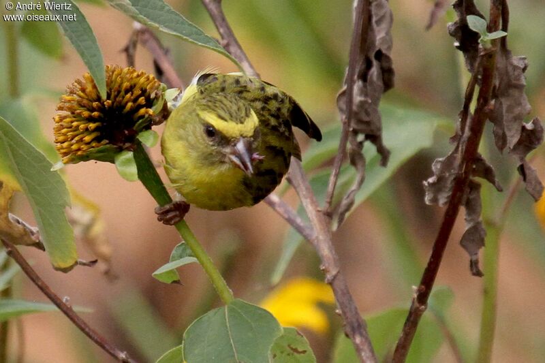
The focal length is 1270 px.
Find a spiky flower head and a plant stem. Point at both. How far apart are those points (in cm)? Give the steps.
Spiky flower head: at (107, 114), depth ≈ 40.0 cm
Plant stem: at (180, 226), depth ≈ 40.6 cm
Difference in the image plane ≈ 4.2 cm
Depth difference = 40.6 - 40.0 = 0.6 cm
Distance = sqrt(difference in the image plane^2 + depth difference^2) = sqrt(4.2^2 + 0.6^2) = 4.2 cm
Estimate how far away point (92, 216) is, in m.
0.550
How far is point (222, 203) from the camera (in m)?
0.513
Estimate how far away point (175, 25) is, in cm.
37.0
